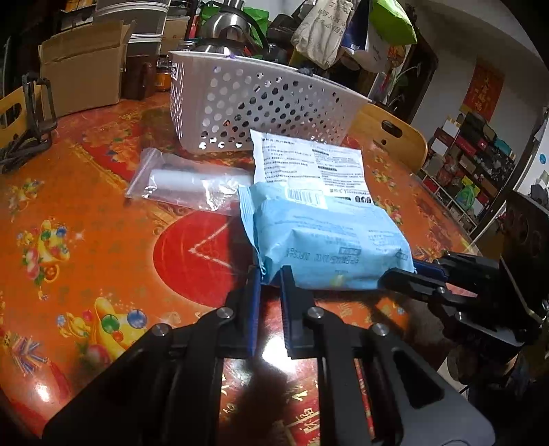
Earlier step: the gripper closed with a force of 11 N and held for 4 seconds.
**Question:** Which one is deeper in the image, the white perforated basket located at (260,106) or the point at (162,105)? Answer in JSON.
**Answer:** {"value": "point at (162,105)"}

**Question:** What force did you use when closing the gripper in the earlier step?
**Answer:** I closed the gripper with a force of 11 N.

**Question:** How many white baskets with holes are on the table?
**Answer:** There is one white basket with holes on the table.

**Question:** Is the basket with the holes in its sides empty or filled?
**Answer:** Filled with items

**Question:** Which one is farther, camera-wise: the soft light-blue pack located at (326,233) or the white printed pouch located at (308,164)? Answer in JSON.
**Answer:** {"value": "white printed pouch"}

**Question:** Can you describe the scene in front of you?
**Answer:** A table with a shiny orange patterned covering holds a light-blue pack, a white pouch with printed text and a clear plastic packet. Behind them is a white basket piled with assorted items, with a cardboard box to the left and crowded shelves in the background on the right. Black gripper parts reach in from the bottom and right.

**Question:** I'm trying to figure out if the point at (224,42) or the point at (296,259) is closer to the camera. Which? Answer in JSON.
**Answer:** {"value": "point at (296,259)"}

